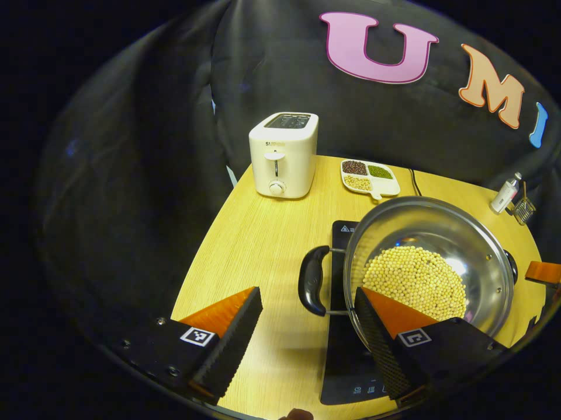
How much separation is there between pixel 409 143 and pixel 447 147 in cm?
14.1

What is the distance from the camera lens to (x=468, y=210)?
34.5 centimetres

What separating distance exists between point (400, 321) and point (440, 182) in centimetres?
61.7

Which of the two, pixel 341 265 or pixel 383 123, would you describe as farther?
pixel 383 123

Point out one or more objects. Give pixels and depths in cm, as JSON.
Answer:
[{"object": "stainless steel pot", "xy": [419, 221], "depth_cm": 22.7}, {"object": "black induction cooktop", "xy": [344, 350], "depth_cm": 15.3}, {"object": "white toaster", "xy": [284, 154], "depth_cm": 32.1}, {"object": "round wooden table", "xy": [250, 245], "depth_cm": 31.7}]

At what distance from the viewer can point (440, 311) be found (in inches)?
5.72

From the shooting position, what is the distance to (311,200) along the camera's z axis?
39.8 centimetres

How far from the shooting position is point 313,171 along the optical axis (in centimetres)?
41.4

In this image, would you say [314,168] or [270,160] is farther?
[314,168]

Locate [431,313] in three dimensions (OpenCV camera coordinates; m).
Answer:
(0.194, 0.160, 0.149)

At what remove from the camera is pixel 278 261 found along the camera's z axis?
290 millimetres

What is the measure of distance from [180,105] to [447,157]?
85.4cm

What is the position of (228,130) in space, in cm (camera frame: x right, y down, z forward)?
(-18.8, -30.4, 57.2)

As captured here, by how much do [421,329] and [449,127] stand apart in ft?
2.004

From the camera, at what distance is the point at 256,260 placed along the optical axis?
29.4 cm

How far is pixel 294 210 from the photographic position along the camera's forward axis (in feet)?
1.248

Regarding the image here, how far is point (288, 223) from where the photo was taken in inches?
13.93

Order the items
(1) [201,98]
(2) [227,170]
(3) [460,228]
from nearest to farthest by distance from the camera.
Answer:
(3) [460,228] → (1) [201,98] → (2) [227,170]
